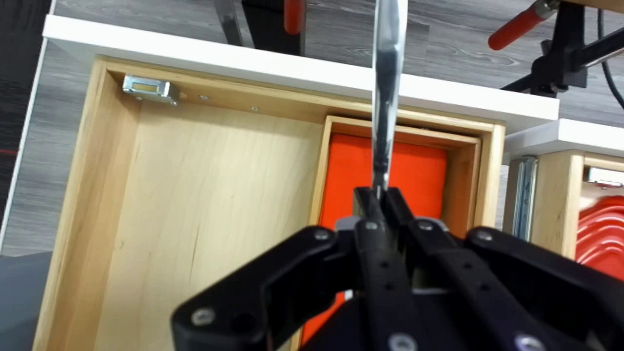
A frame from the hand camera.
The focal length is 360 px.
The distance from the camera to the drawer at (219, 170) is 0.39 m.
From the lens, the surface at (71, 138) is about 1.09 m away.
Between the surface at (413, 40) and the surface at (237, 142), the object deeper in the scene is the surface at (413, 40).
Measured from the camera, the surface at (74, 172) is 0.31 m away.
The distance from the camera to the surface at (436, 327) comes out to 0.08 m.
The straight-line distance between the drawer at (219, 170) and the surface at (74, 172) is 0.13 m.
From the lens, the surface at (456, 183) is about 0.37 m away.
